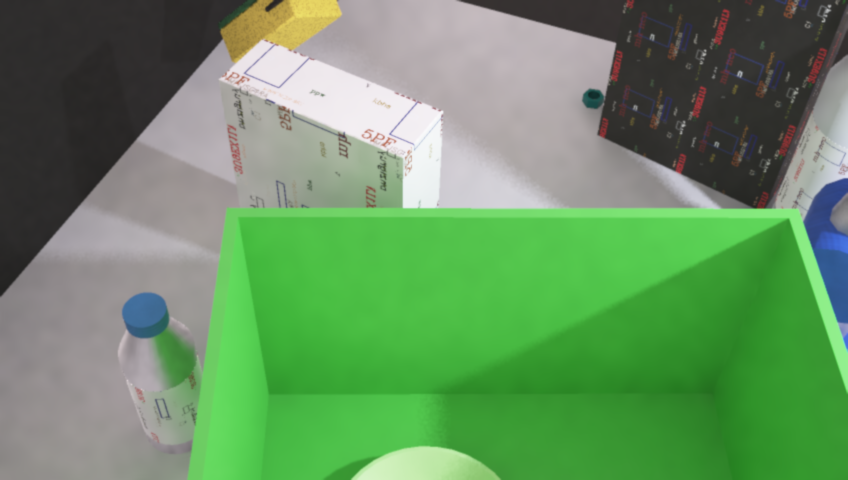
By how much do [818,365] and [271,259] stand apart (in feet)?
1.184

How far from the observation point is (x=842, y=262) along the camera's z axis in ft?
2.474

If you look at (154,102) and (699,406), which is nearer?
(699,406)

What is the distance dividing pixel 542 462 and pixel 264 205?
1.036 ft

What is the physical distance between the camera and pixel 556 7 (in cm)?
231.7

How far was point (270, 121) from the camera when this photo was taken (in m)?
0.793

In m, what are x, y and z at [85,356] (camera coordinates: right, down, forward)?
(-0.283, 0.097, 0.860)

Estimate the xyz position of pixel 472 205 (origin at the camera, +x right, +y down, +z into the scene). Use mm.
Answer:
(46, -33, 981)

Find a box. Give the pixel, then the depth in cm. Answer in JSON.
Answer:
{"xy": [326, 136], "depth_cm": 77.0}

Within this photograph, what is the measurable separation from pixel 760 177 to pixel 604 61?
9.66 inches

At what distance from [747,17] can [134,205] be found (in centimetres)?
57.6

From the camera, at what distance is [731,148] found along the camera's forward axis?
95.5cm

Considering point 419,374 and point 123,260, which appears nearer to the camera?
point 419,374

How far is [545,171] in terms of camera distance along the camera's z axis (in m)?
1.013

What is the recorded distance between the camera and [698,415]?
83.2cm

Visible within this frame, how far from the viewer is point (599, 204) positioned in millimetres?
985

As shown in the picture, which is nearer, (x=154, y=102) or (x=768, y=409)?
(x=768, y=409)

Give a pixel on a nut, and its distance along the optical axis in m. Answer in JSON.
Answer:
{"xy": [595, 100], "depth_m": 1.067}

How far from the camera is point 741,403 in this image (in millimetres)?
775
